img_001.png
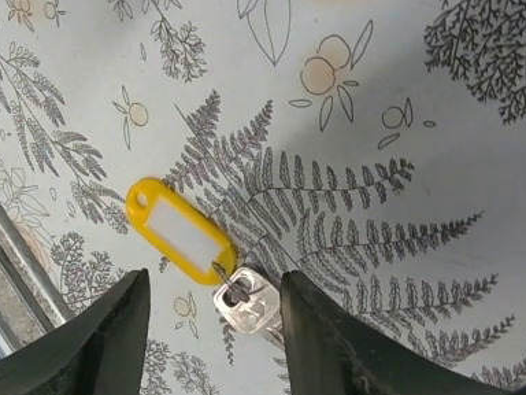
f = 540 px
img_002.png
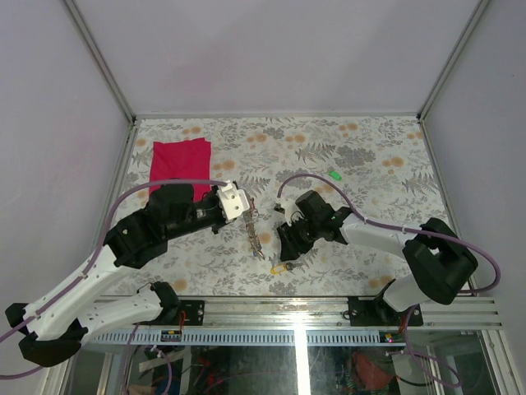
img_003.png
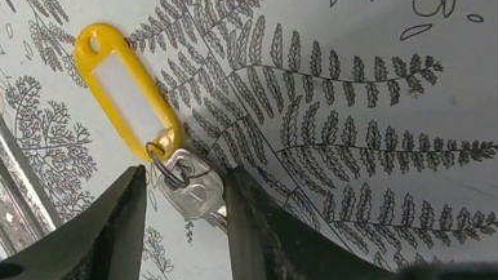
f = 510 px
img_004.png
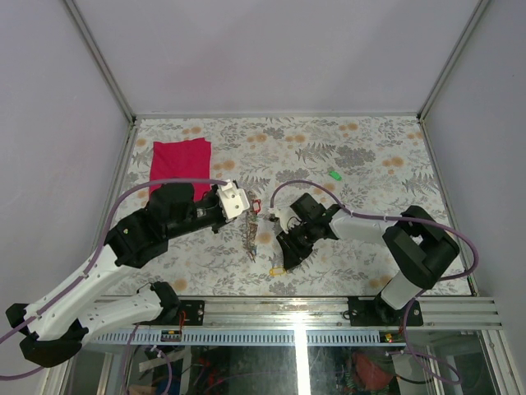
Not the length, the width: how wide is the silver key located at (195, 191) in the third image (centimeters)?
2.3 centimeters

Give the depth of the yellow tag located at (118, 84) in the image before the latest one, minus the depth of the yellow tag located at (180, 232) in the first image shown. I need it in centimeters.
-3.1 centimeters

